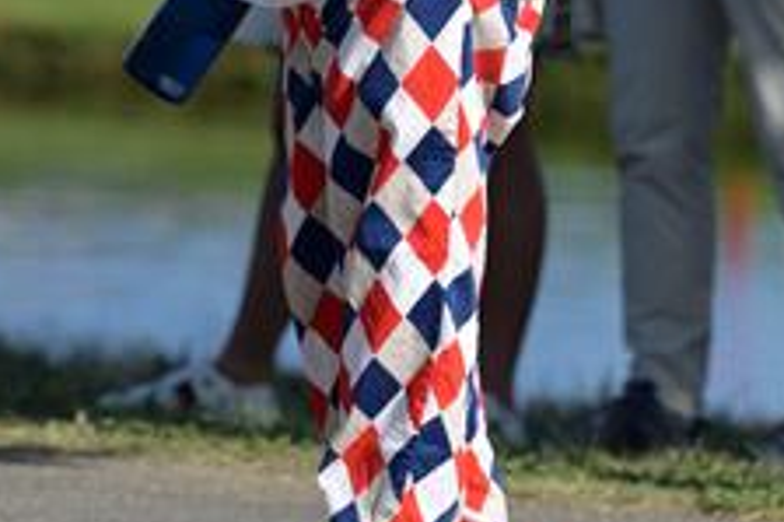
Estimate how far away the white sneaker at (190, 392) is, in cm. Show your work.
Opposite edges: (101, 397), (281, 419)
Physical size across the line of sight ≈ 32.6 cm
Size in pixels = √((281 − 101)² + (419 − 397)²) = 181 px
Focal length ≈ 9920 px
Distance from the camera = focal length × physical size ÷ size in pixels = 9920 × 32.6 ÷ 181 = 1786.7 cm
